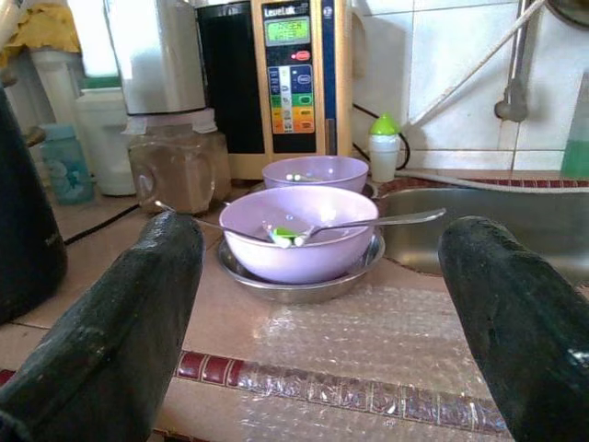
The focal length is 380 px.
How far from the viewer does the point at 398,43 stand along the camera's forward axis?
0.657 m

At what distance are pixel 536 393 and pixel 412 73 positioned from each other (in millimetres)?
693

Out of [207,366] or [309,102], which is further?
[309,102]

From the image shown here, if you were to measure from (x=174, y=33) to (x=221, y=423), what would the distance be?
443 millimetres

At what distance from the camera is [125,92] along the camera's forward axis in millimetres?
480

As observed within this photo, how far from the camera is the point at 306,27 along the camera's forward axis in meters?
0.529

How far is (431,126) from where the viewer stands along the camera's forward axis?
27.21 inches

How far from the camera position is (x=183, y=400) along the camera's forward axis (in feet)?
0.919

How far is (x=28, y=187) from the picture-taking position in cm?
33.8

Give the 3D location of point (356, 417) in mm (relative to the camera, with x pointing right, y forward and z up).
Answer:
(39, 238, -127)

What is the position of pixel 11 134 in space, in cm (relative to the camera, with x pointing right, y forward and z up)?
(-25.2, 32.6, 7.6)

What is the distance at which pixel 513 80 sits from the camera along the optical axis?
1.907ft

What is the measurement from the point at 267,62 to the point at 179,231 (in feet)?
1.731

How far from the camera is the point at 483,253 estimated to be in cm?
8.2

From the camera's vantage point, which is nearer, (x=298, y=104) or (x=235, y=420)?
(x=235, y=420)

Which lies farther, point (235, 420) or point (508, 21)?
point (508, 21)

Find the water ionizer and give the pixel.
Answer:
[293,88]

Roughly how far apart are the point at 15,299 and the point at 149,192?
231mm
